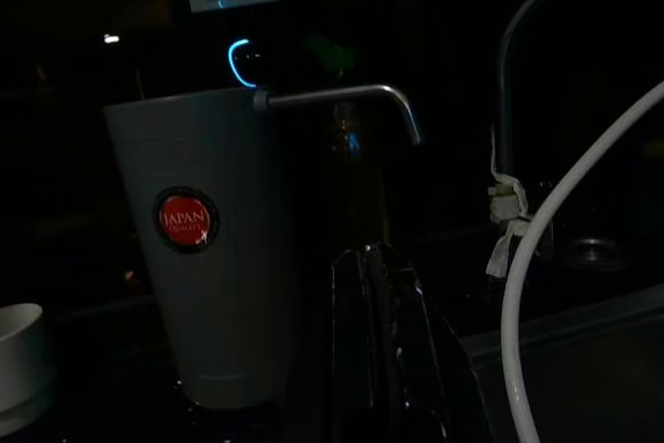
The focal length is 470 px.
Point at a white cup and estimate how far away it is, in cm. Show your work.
Pixel: (7, 370)
Edges: (7, 307), (7, 434)
Span in pixels = 434 - 307 = 127 px
Real span ≈ 10.6 cm
Depth = focal length * real span / span in pixels = 470 * 10.6 / 127 = 39.2 cm
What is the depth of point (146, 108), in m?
0.308
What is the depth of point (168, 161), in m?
0.315
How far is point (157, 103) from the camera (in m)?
0.307
